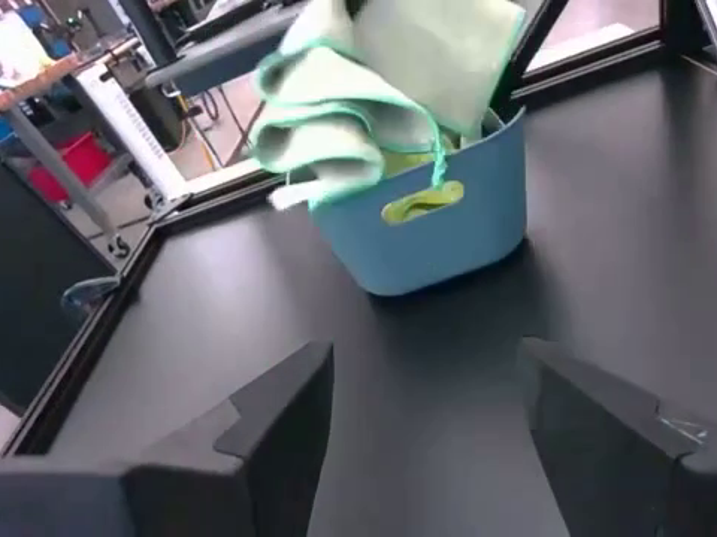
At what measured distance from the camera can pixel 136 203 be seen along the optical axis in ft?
11.394

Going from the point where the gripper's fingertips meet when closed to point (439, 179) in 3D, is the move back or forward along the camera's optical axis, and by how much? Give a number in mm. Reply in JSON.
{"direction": "forward", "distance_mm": 210}

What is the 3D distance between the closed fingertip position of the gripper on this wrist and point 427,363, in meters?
0.245

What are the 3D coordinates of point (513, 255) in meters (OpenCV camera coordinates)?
(0.129, -0.011, 0.396)

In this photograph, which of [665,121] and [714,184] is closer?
[714,184]

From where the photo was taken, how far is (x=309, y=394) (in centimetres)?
8.2

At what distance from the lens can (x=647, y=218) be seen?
368 millimetres

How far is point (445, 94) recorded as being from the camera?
340 mm

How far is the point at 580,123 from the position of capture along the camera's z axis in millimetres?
513

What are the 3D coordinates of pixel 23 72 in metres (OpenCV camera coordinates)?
(-1.822, -1.069, 2.719)

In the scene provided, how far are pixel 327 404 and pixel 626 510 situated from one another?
0.178 ft

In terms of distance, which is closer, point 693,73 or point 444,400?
point 444,400

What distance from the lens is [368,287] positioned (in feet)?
1.333

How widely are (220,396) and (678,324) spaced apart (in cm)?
34.3

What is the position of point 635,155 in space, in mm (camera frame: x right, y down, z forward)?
(256, -104, 433)

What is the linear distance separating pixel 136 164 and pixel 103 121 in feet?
1.112

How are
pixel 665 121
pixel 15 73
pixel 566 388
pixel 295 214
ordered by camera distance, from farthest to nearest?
1. pixel 15 73
2. pixel 295 214
3. pixel 665 121
4. pixel 566 388

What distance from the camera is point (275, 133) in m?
0.319

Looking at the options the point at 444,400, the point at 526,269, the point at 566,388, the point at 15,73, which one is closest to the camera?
the point at 566,388

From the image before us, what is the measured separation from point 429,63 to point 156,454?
335 mm

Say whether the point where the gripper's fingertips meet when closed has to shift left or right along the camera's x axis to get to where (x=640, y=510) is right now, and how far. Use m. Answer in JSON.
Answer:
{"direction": "right", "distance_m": 0.022}

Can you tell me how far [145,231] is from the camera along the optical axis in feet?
2.340

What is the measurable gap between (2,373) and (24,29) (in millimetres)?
2239

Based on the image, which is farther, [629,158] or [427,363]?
[629,158]

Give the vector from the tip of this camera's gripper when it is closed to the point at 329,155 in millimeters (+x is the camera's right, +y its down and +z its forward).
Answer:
(-33, -89, 187)

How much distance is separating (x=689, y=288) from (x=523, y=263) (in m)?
0.117

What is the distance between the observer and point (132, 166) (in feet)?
11.125
